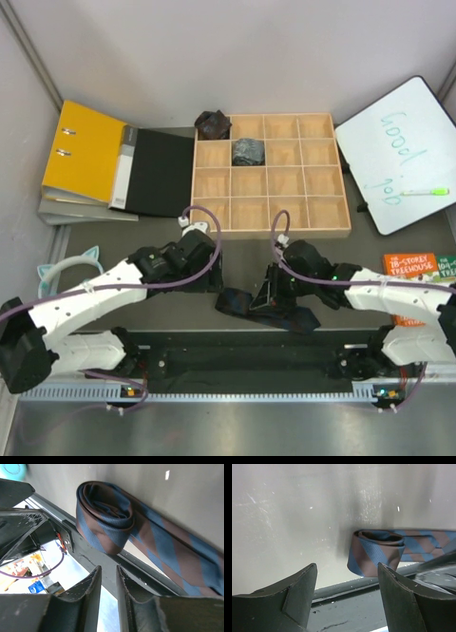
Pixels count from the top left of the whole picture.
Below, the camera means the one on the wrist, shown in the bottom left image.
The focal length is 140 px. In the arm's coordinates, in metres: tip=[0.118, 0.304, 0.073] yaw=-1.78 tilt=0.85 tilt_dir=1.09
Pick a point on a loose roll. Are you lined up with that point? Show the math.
Loose roll: pixel (105, 516)
Where the gripper would land if it went straight down: (141, 546)
Offset right in the picture ≈ -0.022 m
Offset up in the picture ≈ 0.047 m
Picture right, in the arm's axes = (cos(yaw), sin(yaw)) = (cos(-1.78), sin(-1.78)) = (-0.208, -0.978)
Picture up, in the arm's axes = (-sin(yaw), cos(yaw)) = (0.978, -0.208)
Move = offset right × picture right + offset up × picture up = -0.022 × (-0.208, -0.978) + 0.047 × (0.978, -0.208) = (0.051, 0.012) m
Target = tip + move = (0.118, 0.304) + (0.051, 0.012) = (0.169, 0.316) m
Distance to move = √(0.051² + 0.012²) = 0.052 m
Lined up (within 0.02 m)? 0.052 ≥ 0.02, so no
